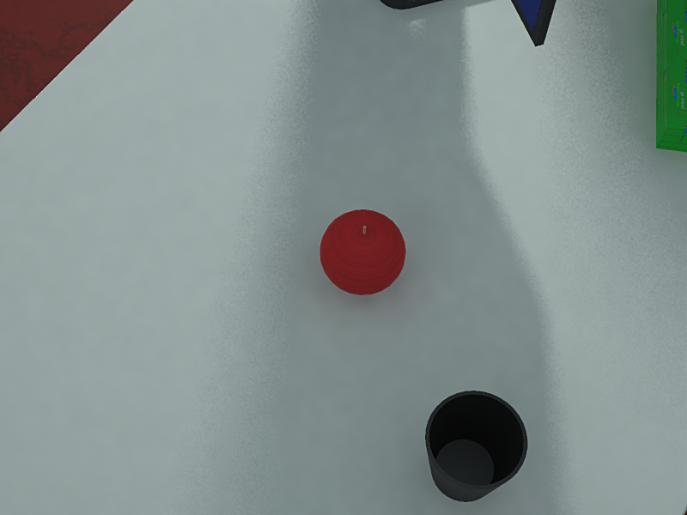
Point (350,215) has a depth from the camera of 88.9 cm.
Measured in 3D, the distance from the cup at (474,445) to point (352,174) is 27.9 cm.
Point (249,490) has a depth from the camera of 84.2 cm.
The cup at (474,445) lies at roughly 85.9 cm from the camera.
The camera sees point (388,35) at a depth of 105.9 cm.
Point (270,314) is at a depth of 91.4 cm.
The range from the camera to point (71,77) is 102.8 cm.
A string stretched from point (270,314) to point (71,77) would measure 32.3 cm.
